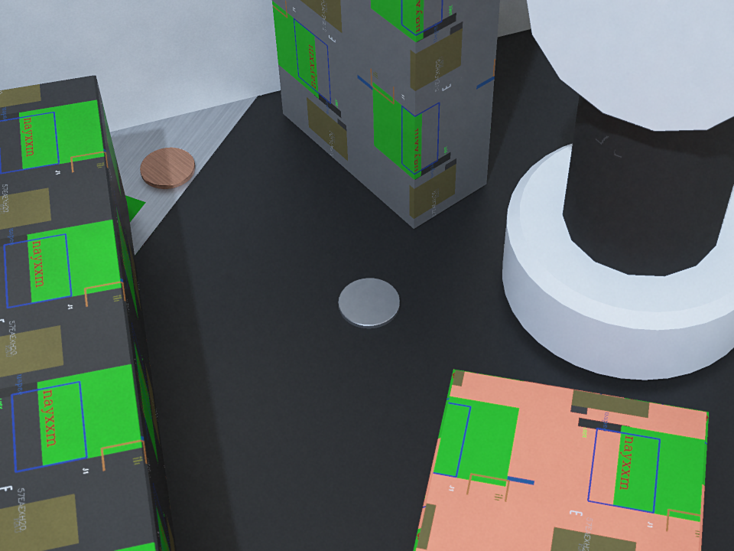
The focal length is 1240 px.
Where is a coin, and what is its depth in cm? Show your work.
Pixel: (167, 167)
Endpoints: (140, 168), (194, 168)
Span in the image = 194 - 140 = 54 px
Actual span: about 2.1 cm
Depth = focal length * actual span / span in the image = 1240 * 2.1 / 54 = 48.2 cm
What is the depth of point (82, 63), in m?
0.474
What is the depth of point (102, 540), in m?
0.310
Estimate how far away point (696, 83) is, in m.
0.322
